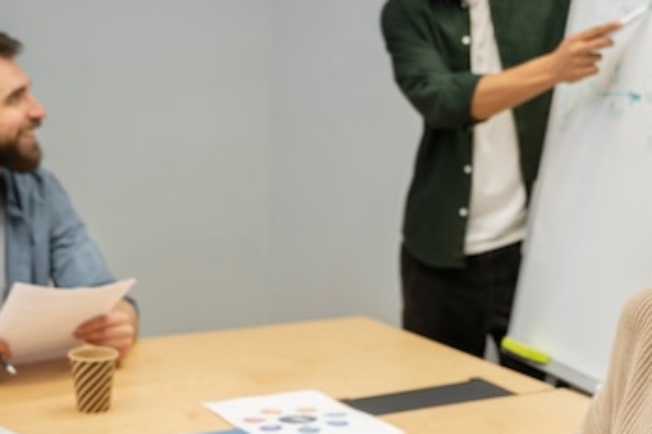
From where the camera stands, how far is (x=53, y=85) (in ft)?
13.5

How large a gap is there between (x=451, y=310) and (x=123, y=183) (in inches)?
66.2

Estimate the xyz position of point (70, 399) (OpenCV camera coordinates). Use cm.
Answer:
(-44, 32, 208)

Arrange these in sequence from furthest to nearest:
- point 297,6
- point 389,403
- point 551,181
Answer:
point 297,6 > point 551,181 > point 389,403

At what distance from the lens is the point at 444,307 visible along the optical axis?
303 cm

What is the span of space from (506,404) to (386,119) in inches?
78.1

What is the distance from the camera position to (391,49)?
305 cm

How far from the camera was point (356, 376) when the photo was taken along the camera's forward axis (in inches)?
89.2

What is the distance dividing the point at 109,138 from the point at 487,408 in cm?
249

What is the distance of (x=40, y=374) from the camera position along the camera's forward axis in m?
2.23

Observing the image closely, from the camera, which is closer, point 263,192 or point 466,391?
point 466,391

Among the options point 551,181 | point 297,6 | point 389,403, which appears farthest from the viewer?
point 297,6

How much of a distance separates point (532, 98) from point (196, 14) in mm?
1836

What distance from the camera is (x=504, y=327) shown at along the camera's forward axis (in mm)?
3010

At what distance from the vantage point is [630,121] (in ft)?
8.13

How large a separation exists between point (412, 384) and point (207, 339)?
1.73 feet

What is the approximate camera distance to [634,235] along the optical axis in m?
2.43

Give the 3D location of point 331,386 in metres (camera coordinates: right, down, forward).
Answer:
(0.01, 0.31, 2.19)

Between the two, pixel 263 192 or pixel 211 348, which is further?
pixel 263 192

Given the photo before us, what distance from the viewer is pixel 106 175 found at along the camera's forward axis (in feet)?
14.0

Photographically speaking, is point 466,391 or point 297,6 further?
point 297,6

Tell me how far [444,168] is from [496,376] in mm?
815

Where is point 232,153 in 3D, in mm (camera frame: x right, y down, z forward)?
(-352, -240, 4538)
